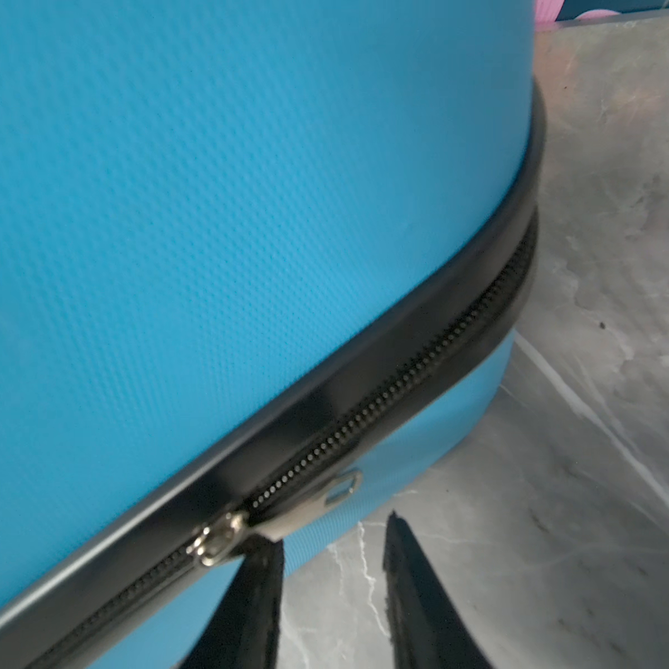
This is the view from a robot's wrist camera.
The luggage at x=155, y=240 sits 0.052 metres from the camera.
In image space, the end effector points at the luggage at x=155, y=240 after moving up.
Your fingertips get to the metal zip slider at x=225, y=533 if you move the hand 0.024 metres to the left, 0.005 metres up and 0.002 metres back.
